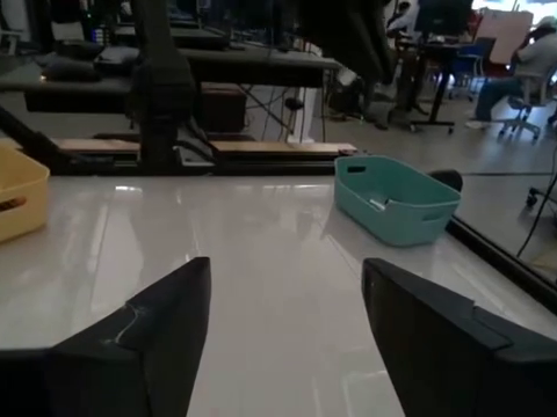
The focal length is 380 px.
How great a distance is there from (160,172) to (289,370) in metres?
0.37

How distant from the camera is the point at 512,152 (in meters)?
3.90

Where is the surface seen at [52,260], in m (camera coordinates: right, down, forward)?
(-0.217, 0.050, 0.345)

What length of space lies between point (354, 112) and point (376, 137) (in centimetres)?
71.9

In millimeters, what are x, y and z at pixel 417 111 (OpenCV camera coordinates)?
(1569, -1104, 4443)

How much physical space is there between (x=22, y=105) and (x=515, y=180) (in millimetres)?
3482

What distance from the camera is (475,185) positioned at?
3.02 meters

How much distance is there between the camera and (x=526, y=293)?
1.317 ft

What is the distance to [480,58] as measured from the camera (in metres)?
4.08

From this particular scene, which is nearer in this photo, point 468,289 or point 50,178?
point 468,289

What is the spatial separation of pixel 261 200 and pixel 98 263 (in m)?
0.23

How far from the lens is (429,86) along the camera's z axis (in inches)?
175.69

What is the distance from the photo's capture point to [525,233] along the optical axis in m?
2.36

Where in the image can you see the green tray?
(397, 200)

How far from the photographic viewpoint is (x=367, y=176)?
0.56 meters

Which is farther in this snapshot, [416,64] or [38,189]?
[416,64]

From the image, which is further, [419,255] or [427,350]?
[419,255]

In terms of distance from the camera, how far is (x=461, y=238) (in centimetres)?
48.3
